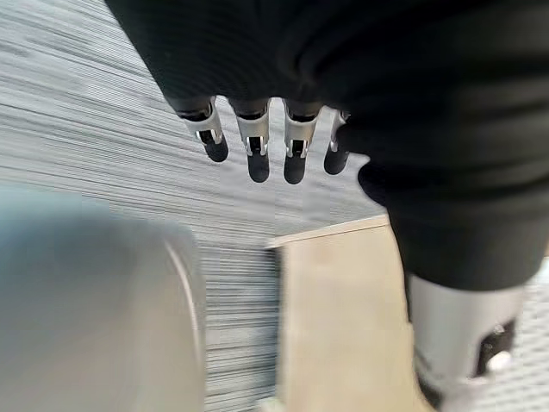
Prompt: Would you say pixel <326, 362> or pixel <177, 85> is farther from the camera?
Response: Pixel <326, 362>.

Prompt: Is pixel <377, 237> more in the foreground than pixel <432, 357>?
Response: No.

Prompt: Camera-to-pixel <38, 166> range?
Response: About 0.439 meters.

